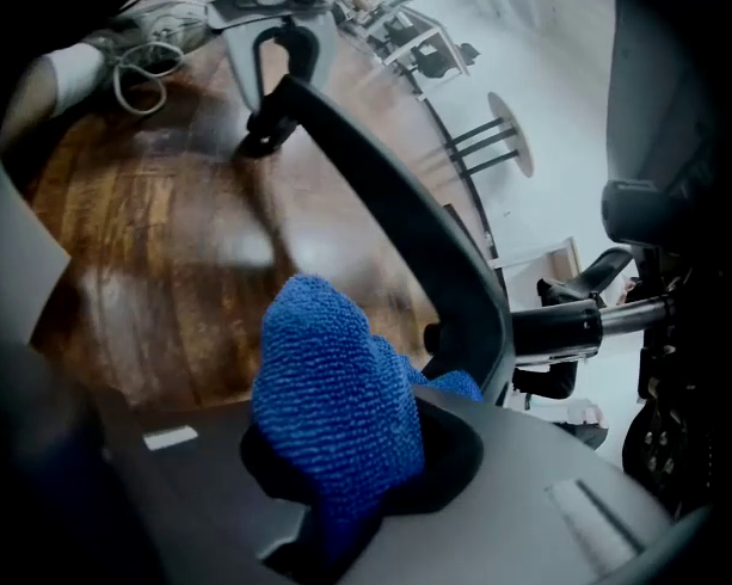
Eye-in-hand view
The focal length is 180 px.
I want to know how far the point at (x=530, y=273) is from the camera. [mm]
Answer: About 1727 mm from the camera.
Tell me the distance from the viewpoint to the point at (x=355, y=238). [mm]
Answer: Roughly 262 mm from the viewpoint.
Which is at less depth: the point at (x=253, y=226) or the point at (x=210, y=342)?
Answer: The point at (x=210, y=342), I think.
